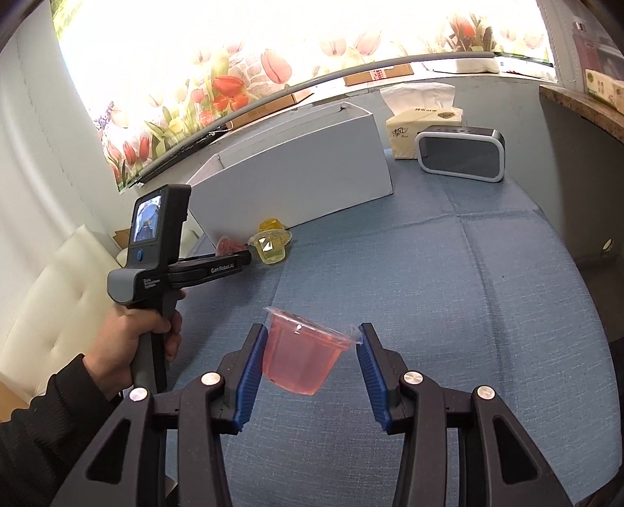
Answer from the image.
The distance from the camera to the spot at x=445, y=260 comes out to 0.223 metres.
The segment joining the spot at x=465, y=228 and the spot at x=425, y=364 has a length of 0.163 metres.
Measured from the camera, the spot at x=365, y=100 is 0.510 metres away.
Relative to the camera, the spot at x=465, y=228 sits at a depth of 0.242 metres.
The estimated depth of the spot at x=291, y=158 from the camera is 0.303 metres.
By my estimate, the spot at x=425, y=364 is 0.159 metres from the camera.
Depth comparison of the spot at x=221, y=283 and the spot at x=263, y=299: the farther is the spot at x=221, y=283.
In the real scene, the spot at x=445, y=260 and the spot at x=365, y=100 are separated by 0.470 metres, point to point.
